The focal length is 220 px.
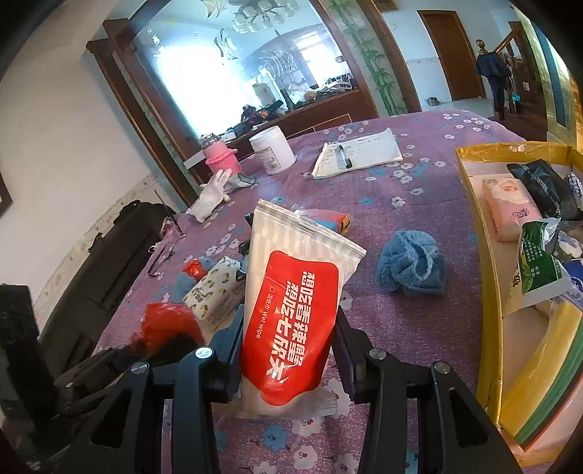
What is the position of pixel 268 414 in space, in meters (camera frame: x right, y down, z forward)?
(-0.009, 0.075, 0.083)

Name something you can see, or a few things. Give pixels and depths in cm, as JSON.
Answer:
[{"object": "blue cloth", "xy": [412, 266], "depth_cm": 13.5}]

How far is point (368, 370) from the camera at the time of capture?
0.07 metres

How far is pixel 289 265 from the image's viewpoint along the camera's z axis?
0.11 meters

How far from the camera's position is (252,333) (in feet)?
0.30

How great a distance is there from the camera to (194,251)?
41.6 centimetres

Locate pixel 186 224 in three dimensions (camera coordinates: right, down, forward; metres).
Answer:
(-0.277, -0.074, 0.564)

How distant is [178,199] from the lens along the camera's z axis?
67.91 inches

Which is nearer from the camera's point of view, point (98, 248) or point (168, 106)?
point (98, 248)

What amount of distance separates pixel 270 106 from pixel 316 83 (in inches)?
11.97

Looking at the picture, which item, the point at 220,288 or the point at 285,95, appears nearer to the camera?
the point at 220,288

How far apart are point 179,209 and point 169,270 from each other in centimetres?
153.1

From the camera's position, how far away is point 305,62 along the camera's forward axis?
926 mm

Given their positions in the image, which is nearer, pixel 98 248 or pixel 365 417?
pixel 365 417

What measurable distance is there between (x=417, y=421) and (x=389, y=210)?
220 millimetres

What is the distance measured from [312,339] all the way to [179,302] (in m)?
0.26

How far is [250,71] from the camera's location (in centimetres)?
111.8

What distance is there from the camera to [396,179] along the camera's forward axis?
285 mm
